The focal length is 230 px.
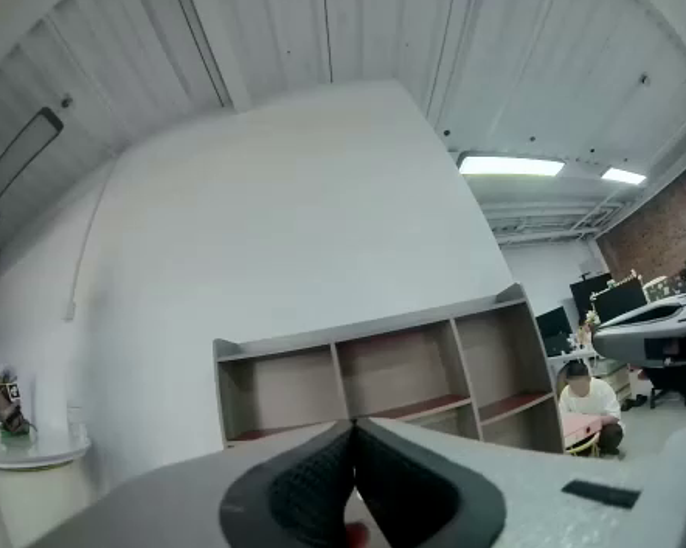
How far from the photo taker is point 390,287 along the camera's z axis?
2.418 ft

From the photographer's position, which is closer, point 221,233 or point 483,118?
point 221,233

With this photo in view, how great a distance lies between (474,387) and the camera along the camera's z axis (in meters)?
0.592

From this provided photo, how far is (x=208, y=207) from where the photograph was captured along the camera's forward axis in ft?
3.041

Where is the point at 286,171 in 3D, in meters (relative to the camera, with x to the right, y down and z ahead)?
(-0.242, -0.444, 0.976)

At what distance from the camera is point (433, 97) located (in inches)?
60.30

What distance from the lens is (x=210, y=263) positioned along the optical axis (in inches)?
32.02

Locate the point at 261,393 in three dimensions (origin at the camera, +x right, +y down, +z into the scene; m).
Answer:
(-0.246, 0.350, 0.622)

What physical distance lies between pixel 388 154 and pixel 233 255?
77.6 cm

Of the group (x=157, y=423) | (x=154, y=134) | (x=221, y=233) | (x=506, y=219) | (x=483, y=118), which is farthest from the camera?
(x=506, y=219)

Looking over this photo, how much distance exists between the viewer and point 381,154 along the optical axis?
3.279ft

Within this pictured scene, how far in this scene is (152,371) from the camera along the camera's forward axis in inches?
25.84

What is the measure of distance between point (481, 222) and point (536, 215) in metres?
3.148

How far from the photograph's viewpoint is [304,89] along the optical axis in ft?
4.247

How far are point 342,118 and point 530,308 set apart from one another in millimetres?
1189

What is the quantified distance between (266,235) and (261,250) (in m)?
0.065

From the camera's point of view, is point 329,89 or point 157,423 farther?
point 329,89
